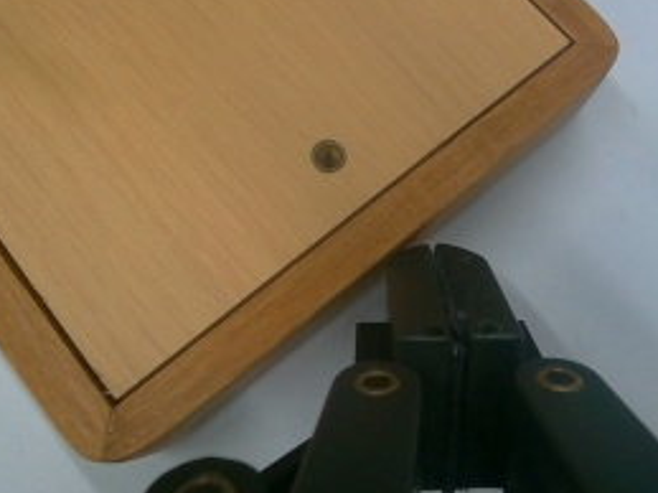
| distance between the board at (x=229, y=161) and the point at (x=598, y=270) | 77 mm |
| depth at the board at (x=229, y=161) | 97 mm |
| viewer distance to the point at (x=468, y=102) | 97 mm |
